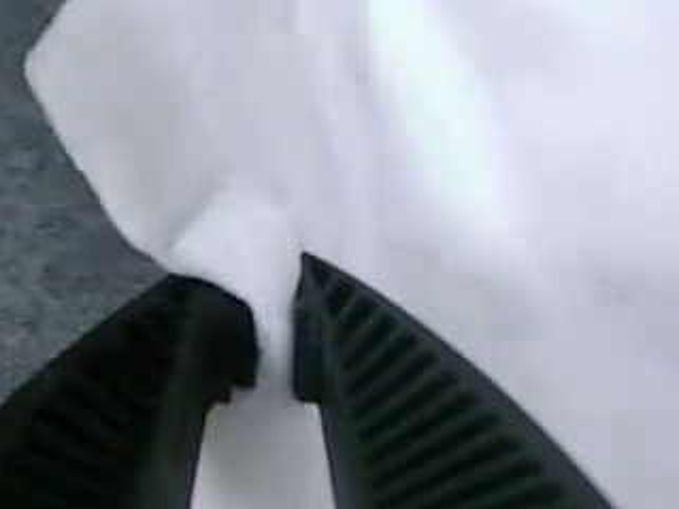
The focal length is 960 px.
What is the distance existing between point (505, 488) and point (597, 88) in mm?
64

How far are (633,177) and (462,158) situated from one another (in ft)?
0.082

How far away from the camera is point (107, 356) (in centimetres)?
10.9

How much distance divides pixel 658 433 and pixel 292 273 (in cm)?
7.0

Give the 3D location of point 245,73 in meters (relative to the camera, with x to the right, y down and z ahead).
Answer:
(-0.013, -0.025, 0.132)

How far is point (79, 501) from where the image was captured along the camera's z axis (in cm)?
9.1

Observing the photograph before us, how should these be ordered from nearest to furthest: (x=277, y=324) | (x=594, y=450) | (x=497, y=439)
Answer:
(x=497, y=439) < (x=277, y=324) < (x=594, y=450)

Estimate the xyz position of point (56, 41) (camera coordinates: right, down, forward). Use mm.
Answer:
(-40, -30, 133)

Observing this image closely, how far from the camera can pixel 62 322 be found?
172mm

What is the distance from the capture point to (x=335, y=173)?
0.140m

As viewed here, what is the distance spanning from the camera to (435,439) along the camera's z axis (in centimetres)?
9.9

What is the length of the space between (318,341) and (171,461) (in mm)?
26

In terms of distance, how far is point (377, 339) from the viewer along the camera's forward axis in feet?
0.378

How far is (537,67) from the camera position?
0.436 feet

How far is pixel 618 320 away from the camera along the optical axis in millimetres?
153

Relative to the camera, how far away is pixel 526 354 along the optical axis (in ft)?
0.511

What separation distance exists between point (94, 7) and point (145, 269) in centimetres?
5.0

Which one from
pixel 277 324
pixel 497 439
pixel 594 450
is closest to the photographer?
pixel 497 439

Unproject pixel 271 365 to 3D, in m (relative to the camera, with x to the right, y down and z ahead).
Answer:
(-0.009, 0.015, 0.133)

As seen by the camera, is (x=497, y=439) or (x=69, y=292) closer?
(x=497, y=439)

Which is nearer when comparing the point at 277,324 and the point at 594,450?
the point at 277,324

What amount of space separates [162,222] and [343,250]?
27mm

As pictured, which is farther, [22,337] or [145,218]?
[22,337]
